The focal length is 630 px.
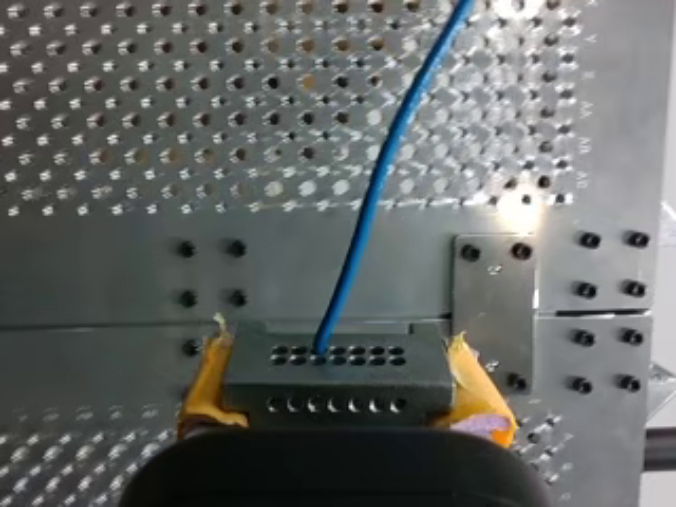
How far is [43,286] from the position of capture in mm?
377

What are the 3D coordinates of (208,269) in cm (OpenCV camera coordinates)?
(-7.8, 1.0, 37.9)

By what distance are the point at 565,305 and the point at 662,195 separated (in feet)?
0.281

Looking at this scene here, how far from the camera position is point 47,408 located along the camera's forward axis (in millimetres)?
386

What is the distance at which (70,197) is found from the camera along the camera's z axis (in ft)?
1.219

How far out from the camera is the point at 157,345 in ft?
1.260

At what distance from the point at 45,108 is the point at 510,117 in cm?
26.8

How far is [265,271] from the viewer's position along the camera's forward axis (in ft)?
1.250

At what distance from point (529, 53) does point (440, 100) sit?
5.7cm

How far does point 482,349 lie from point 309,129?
169 mm

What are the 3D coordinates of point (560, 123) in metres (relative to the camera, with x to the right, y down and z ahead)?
(0.130, -0.076, 0.377)

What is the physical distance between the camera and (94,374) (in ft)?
1.262

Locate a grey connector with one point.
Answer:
(339, 366)

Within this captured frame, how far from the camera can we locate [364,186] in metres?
0.377

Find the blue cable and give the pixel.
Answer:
(385, 172)

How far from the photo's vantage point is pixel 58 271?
0.376 m
